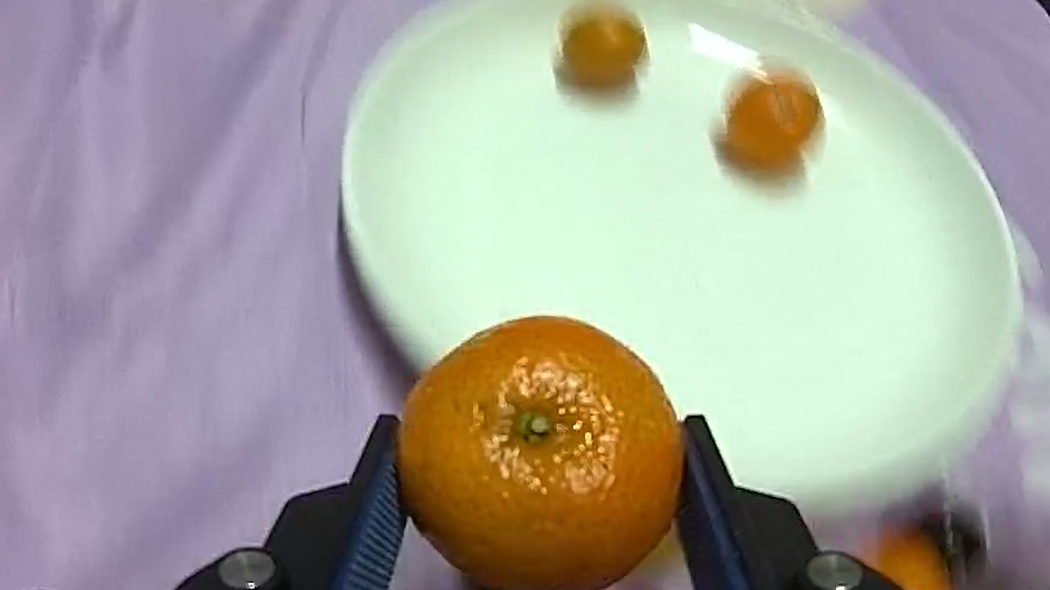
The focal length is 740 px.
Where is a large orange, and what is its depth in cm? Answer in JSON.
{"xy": [540, 443], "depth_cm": 9.8}
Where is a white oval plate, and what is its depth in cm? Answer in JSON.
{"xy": [839, 319], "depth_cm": 25.2}
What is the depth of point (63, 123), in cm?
27.6
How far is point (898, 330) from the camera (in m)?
0.250
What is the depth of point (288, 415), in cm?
21.0
